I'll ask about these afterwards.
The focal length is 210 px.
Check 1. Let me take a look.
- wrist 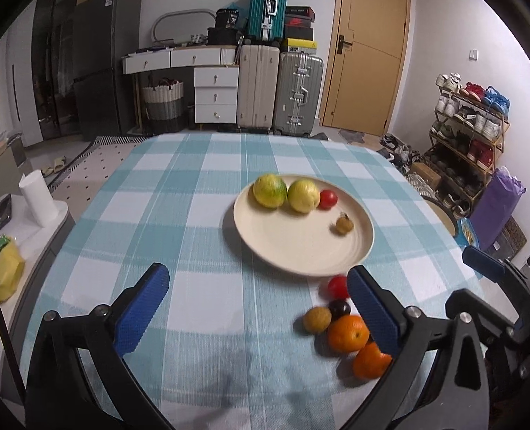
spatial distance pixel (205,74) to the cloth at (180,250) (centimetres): 177.9
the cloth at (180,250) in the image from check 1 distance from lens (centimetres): 27.8
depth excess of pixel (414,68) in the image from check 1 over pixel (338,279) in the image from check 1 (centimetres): 135.4
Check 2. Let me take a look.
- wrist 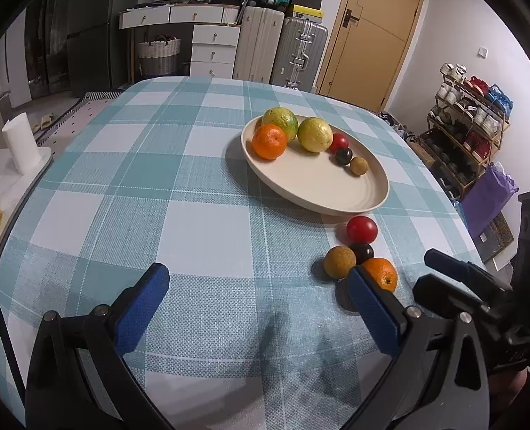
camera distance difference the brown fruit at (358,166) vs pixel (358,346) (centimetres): 14.1
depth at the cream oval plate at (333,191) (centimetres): 27.2
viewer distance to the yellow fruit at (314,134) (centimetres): 28.2
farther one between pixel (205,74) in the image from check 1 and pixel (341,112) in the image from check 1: pixel (341,112) in the image from check 1
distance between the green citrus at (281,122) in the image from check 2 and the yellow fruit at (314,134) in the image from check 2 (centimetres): 5.1
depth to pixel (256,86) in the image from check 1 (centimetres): 159.0
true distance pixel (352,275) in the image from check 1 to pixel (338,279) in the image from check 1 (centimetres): 14.9
